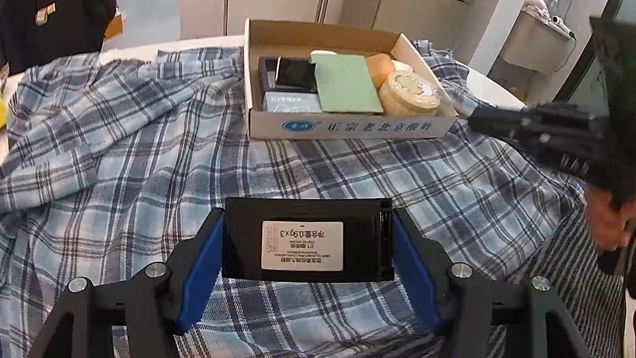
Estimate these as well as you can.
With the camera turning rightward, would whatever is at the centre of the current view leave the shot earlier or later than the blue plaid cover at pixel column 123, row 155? Later.
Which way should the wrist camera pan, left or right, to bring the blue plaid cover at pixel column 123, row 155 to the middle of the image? Left.
